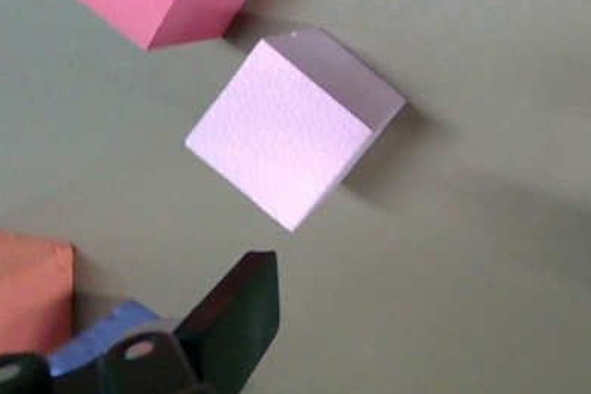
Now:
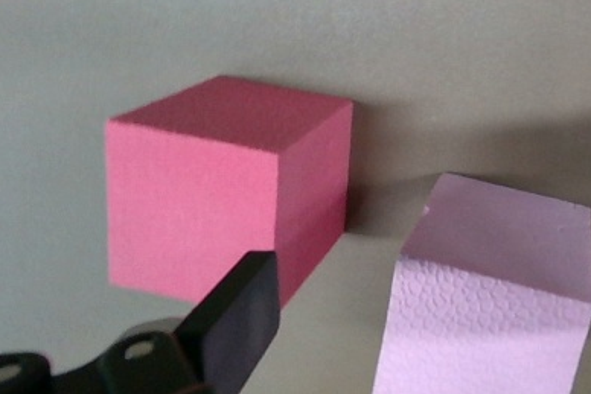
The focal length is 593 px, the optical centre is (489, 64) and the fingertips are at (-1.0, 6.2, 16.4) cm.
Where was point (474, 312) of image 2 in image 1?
[292, 102]
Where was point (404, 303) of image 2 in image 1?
[247, 75]
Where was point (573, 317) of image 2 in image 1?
[355, 134]
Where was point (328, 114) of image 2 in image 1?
out of view
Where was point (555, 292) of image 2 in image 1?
[351, 113]
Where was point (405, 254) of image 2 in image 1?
[266, 43]
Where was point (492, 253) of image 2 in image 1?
[324, 75]
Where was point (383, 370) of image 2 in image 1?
[208, 118]
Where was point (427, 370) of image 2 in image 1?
[239, 130]
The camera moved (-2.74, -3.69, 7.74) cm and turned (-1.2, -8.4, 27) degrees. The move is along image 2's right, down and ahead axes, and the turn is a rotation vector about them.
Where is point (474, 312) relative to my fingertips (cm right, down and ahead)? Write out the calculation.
Match in image 1: (292, 102)
Lens distortion: small
Without the rotation = (292, 102) rotated by (1.2, 8.4, -27) degrees = (416, 151)
Parallax in y = 151 - 312 = -161 px
Pixels from centre = 151 - 64 = 87 px
Depth = (focal length * move down - pixels from centre * move ahead) / parallax = (593 * (-3.69) - 87 * 7.74) / (-161) = (-2188.17 - 673.38) / (-161) = -2861.55 / (-161) = 17.8 cm
Right of the camera = (x - centre x) * depth / focal length = (474 - 489) * 17.8 / 593 = -0.5 cm
Down from the camera = (y - centre y) * depth / focal length = (312 - 64) * 17.8 / 593 = 7.4 cm
From the fingertips = (right, down, depth) - fingertips = (-0.5, 7.4, 17.8) - (-1.0, 6.2, 16.4) = (0.5, 1.2, 1.4) cm
Would closing now pinch that exact spot? maybe
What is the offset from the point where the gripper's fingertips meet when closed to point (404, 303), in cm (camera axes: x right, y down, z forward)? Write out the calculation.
Match in image 1: (247, 75)
Lens distortion: small
Without the rotation = (247, 75) rotated by (1.2, 8.4, -27) degrees = (367, 147)
Parallax in y = 147 - 303 = -156 px
Pixels from centre = 147 - 64 = 83 px
Depth = (focal length * move down - pixels from centre * move ahead) / parallax = (593 * (-3.69) - 83 * 7.74) / (-156) = (-2188.17 - 642.42) / (-156) = -2830.59 / (-156) = 18.1 cm
Right of the camera = (x - centre x) * depth / focal length = (404 - 489) * 18.1 / 593 = -2.6 cm
Down from the camera = (y - centre y) * depth / focal length = (303 - 64) * 18.1 / 593 = 7.3 cm
From the fingertips = (right, down, depth) - fingertips = (-2.6, 7.3, 18.1) - (-1.0, 6.2, 16.4) = (-1.6, 1.1, 1.7) cm
Would closing now pinch that exact spot? no
